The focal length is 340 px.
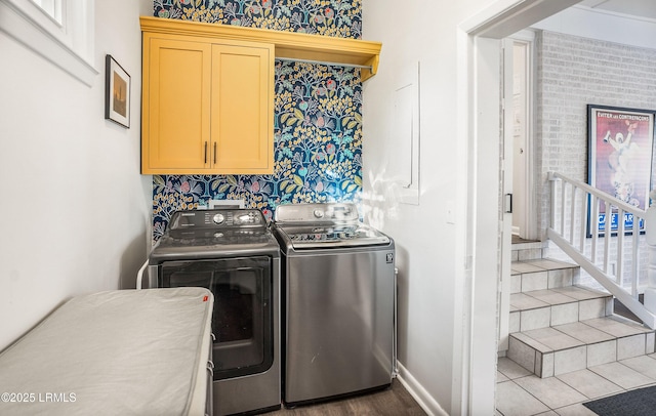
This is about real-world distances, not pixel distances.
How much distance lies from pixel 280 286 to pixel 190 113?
129 cm

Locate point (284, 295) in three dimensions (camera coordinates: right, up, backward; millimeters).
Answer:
(-261, -525, -2021)

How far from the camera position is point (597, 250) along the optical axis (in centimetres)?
362

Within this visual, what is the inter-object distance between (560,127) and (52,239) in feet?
13.7

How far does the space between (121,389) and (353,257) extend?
1.51 meters

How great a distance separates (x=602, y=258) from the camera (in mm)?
3652

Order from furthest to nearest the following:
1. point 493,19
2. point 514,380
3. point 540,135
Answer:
point 540,135
point 514,380
point 493,19

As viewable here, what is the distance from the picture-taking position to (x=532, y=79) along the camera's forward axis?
3439mm

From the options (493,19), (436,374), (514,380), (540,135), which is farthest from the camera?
(540,135)

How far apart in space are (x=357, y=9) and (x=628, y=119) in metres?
3.34

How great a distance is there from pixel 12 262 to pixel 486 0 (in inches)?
77.7

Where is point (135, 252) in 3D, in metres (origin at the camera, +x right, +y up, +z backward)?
(-1.20, -0.28, -2.12)

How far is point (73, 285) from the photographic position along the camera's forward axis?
123cm

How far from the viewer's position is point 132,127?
201cm

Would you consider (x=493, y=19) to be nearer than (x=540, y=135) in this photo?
Yes

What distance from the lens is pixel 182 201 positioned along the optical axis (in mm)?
2564

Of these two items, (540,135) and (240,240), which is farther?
(540,135)

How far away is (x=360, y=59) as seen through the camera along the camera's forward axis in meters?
2.72

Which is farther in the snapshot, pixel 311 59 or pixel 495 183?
pixel 311 59

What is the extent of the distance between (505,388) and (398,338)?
76 cm

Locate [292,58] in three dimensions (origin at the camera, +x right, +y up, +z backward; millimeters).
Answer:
(-276, 1164, -2635)

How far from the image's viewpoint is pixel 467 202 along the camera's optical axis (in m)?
1.65

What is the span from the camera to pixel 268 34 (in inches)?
92.6
